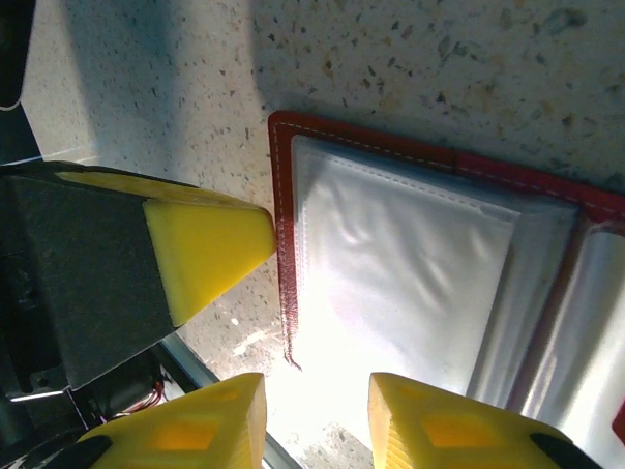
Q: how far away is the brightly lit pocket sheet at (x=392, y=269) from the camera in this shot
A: 93 millimetres
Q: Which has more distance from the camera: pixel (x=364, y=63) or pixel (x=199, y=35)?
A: Pixel (x=199, y=35)
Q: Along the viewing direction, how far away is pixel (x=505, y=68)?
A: 73 millimetres
